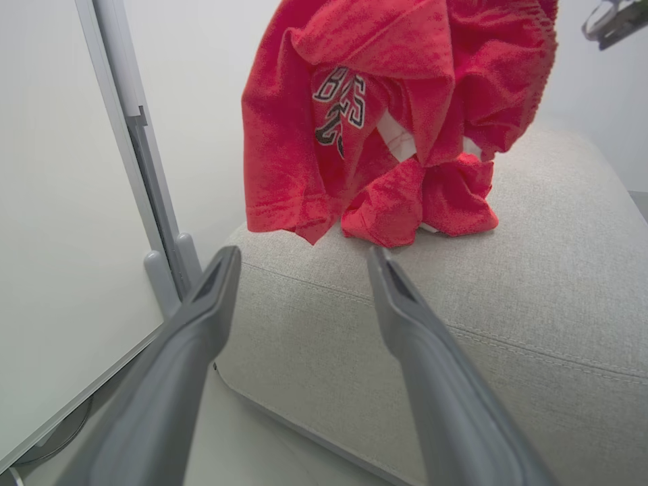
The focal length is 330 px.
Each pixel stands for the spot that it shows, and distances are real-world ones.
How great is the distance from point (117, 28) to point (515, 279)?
2.131 feet

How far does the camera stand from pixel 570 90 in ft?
3.433

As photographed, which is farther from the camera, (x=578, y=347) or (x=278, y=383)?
(x=278, y=383)

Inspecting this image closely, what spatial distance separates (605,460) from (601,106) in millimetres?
1190

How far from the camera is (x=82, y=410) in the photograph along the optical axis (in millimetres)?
593

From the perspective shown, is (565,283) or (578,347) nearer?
(578,347)

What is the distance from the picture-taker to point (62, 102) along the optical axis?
0.442 metres

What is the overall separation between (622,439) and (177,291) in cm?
72.7

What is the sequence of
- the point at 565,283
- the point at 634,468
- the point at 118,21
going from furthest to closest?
the point at 118,21
the point at 565,283
the point at 634,468

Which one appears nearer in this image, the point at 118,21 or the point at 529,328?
the point at 529,328

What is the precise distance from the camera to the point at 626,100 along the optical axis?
3.237 feet

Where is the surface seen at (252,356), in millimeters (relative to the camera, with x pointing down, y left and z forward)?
(148, 93, 429)

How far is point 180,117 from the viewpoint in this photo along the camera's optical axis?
2.051ft

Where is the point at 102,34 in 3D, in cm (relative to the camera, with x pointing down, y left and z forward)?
(-32.3, 34.2, 47.6)

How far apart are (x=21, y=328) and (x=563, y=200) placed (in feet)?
2.521

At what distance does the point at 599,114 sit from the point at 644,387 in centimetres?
115.0

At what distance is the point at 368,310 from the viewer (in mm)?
330

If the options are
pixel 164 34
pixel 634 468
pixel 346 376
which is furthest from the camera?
pixel 164 34

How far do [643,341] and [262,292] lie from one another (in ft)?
1.156

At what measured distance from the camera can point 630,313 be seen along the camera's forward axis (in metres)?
0.275

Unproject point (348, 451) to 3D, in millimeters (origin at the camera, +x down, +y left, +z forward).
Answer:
(257, -31, 411)

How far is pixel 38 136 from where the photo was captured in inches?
16.71

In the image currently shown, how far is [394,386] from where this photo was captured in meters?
0.324
